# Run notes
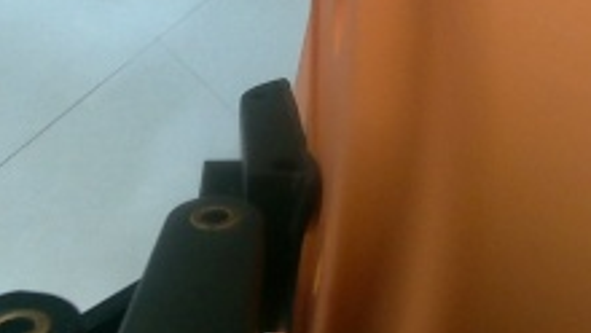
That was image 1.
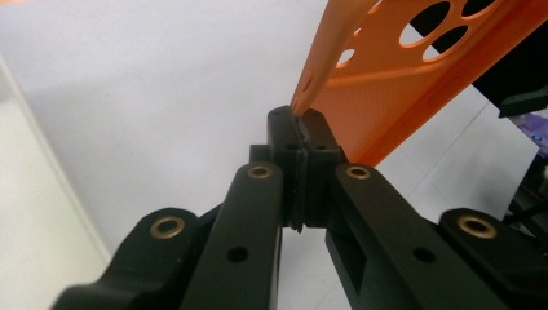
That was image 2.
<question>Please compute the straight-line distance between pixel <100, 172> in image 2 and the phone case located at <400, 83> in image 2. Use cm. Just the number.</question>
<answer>22.6</answer>
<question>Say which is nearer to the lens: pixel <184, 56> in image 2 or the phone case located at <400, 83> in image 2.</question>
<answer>phone case located at <400, 83> in image 2</answer>
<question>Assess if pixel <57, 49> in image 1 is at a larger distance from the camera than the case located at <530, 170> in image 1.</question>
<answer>Yes</answer>
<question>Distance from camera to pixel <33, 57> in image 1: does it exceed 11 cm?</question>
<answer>Yes</answer>
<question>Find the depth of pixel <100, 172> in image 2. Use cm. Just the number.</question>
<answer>22.5</answer>
